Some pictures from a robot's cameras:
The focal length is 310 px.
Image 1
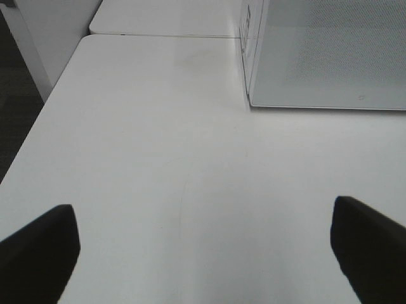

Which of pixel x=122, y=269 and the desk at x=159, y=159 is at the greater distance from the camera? desk at x=159, y=159
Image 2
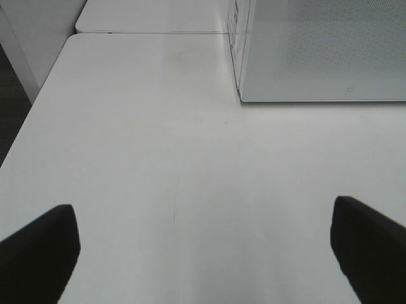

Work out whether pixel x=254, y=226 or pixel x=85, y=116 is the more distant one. pixel x=85, y=116
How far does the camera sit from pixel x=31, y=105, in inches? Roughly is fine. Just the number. 23
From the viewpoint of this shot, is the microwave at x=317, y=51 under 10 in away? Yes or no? no
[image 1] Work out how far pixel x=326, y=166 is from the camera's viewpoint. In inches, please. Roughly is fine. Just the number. 18
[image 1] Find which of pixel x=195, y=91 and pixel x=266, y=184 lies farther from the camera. pixel x=195, y=91
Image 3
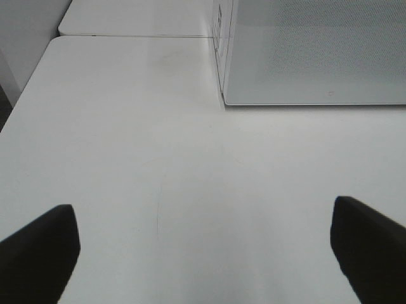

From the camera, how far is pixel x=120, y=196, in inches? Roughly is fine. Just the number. 17
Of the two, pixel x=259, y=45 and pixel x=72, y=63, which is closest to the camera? pixel x=259, y=45
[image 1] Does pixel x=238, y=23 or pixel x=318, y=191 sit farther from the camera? pixel x=238, y=23
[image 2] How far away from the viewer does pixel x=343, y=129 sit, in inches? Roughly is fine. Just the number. 20
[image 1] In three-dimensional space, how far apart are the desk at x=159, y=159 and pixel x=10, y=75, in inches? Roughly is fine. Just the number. 63
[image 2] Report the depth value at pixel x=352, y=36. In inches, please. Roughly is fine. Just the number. 18
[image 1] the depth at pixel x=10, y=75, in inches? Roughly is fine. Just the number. 66
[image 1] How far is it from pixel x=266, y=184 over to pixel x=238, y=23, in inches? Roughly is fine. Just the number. 17
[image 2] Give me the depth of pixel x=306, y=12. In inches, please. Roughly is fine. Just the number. 16
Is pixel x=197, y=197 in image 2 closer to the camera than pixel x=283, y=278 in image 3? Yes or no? no
